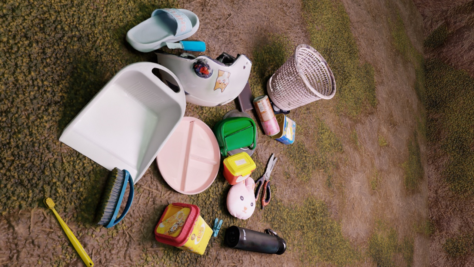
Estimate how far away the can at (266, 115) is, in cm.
125.2
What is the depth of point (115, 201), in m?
0.794
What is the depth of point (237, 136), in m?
1.072
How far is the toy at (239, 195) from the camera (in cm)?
112.3
